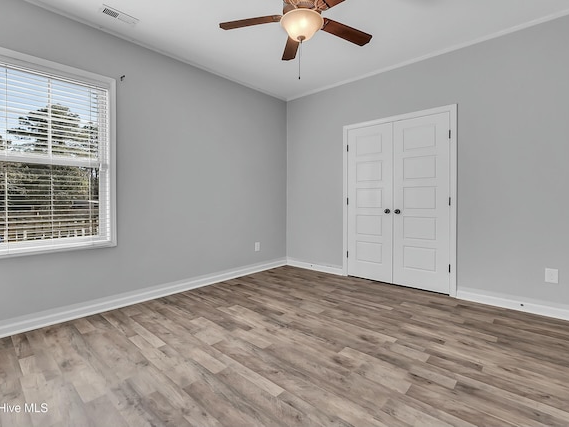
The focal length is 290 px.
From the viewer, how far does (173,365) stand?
1.98 metres

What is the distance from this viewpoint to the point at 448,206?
11.4 ft

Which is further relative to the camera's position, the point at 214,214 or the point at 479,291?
the point at 214,214

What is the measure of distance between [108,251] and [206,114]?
208 centimetres

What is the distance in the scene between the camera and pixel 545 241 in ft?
9.53

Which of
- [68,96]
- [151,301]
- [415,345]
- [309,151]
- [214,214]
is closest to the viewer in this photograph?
[415,345]

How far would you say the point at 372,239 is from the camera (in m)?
4.10

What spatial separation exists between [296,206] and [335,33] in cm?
300

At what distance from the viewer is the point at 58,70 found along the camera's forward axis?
8.62 feet

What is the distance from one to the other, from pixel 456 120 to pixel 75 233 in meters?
4.23

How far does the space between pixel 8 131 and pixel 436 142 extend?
4274 millimetres

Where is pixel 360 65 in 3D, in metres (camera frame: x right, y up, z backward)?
(0.98, 1.92, -3.80)

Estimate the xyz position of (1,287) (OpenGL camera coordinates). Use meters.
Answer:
(-2.34, -0.61, -2.36)

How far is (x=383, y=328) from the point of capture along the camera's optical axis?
2597 millimetres

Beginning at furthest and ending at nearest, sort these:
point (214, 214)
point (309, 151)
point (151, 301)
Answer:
point (309, 151), point (214, 214), point (151, 301)

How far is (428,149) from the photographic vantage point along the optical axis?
3595mm

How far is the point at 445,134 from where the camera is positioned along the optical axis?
3.47 metres

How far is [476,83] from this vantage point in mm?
3263

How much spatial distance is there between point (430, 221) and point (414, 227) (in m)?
0.20

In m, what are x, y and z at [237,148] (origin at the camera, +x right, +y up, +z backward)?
(-0.70, 0.96, -4.29)

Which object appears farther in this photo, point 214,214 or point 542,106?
point 214,214

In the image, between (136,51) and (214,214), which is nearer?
(136,51)

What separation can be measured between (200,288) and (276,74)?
308 cm
